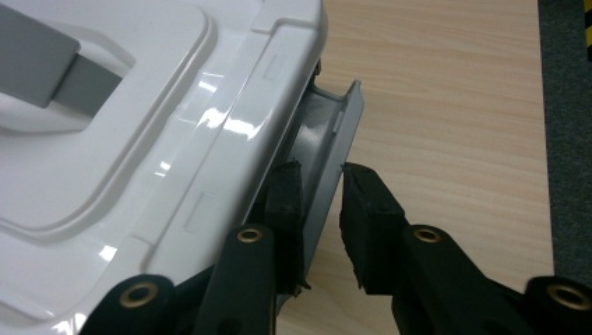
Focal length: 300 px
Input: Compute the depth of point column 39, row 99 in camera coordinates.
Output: 4.4 inches
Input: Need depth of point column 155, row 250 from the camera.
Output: 3.2 inches
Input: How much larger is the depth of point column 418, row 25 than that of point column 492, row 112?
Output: 2.2 inches
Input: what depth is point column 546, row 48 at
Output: 42.1 inches
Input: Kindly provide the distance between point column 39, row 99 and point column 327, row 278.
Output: 6.7 inches
